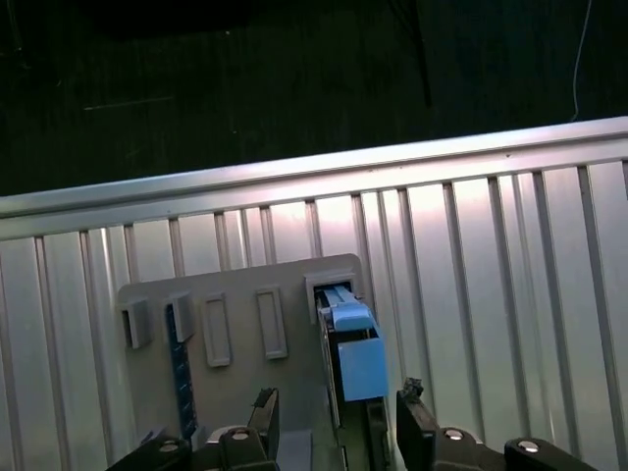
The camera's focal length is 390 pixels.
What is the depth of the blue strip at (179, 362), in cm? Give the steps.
Actual size ~ 10.7 cm
Edge pixels: (172, 305), (190, 438)
Size in the image = sqrt((190 - 172)**2 + (438 - 305)**2) = 134 px
Distance = focal length * actual size / size in the image = 390 * 10.7 / 134 = 31.1 cm
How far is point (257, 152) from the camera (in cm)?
111.7
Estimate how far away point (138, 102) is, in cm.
111.5
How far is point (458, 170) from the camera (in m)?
0.336
